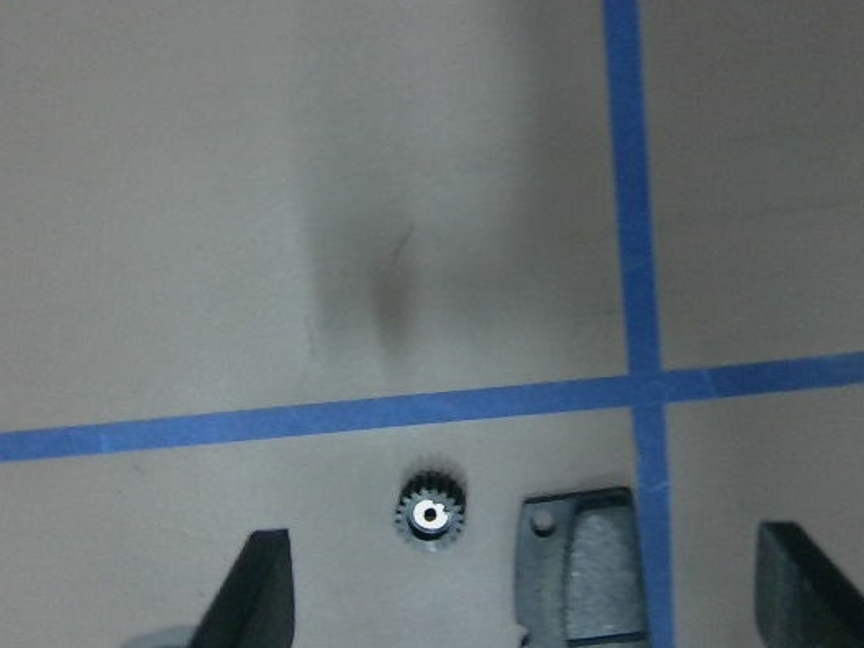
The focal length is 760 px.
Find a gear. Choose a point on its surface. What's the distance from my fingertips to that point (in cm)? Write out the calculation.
Where the fingertips would meet: at (519, 543), depth ≈ 16.0 cm
Gear: at (432, 506), depth ≈ 23.7 cm
Ahead = object depth - fingertip depth = 23.7 - 16.0 = 7.7 cm
Right of the fingertips ≈ -2.1 cm
Down from the fingertips ≈ 1.6 cm
Total distance = sqrt(ahead^2 + right^2 + down^2) = sqrt(7.7^2 + (-2.1)^2 + 1.6^2) = 8.1 cm
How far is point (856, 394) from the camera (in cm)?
23.1
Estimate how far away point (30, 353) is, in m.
0.239
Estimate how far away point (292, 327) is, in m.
0.234
